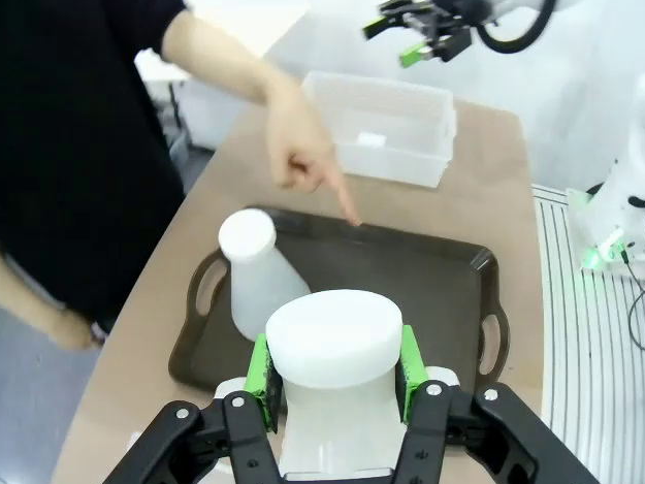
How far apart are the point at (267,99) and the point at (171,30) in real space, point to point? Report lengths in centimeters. Around 19.3 centimeters, point to point.
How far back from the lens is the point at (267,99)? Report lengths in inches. Roughly 16.3 inches.
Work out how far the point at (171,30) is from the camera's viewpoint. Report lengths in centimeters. I'd say 43.1 centimeters.
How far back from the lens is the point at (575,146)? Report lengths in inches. It's roughly 47.9 inches from the lens.
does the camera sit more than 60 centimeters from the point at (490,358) No.
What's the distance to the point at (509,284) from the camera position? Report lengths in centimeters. Roughly 49.0 centimeters.
